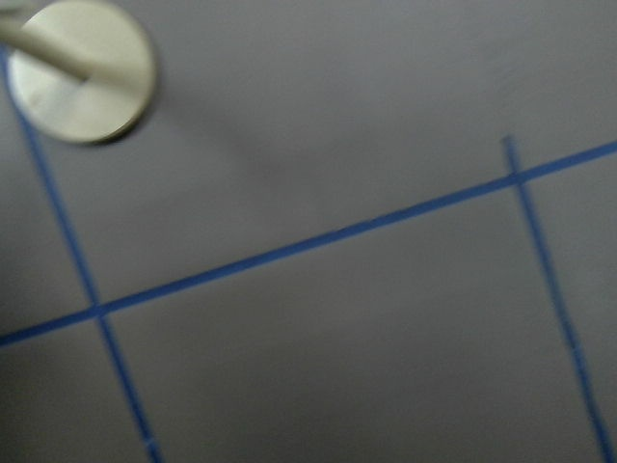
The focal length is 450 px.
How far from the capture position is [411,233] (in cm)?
40.1

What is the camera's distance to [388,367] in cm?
40.9

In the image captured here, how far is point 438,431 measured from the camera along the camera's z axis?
41.1 centimetres

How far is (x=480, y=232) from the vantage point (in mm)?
399

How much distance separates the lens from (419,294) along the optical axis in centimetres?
40.4

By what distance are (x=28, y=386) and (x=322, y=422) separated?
10.98 inches

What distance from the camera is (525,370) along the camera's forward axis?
15.96 inches

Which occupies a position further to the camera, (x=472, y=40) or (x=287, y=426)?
(x=287, y=426)

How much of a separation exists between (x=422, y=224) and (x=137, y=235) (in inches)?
10.17

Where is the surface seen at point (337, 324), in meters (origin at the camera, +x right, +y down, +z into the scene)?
(0.026, 0.082, 0.408)

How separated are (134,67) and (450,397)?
1.337ft

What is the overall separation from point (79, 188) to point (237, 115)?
159 mm

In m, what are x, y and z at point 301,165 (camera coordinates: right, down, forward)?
(-0.007, -0.061, 0.400)

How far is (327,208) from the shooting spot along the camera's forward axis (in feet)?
1.319

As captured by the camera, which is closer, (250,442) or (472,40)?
(472,40)

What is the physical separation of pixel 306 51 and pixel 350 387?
30.4 cm

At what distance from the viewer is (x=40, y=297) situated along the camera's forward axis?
0.416 m

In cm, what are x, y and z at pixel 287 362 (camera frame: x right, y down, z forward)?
(-1.9, 11.8, 41.2)

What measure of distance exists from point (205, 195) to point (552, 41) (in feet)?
1.088

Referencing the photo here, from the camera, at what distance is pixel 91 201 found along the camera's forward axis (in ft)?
1.340
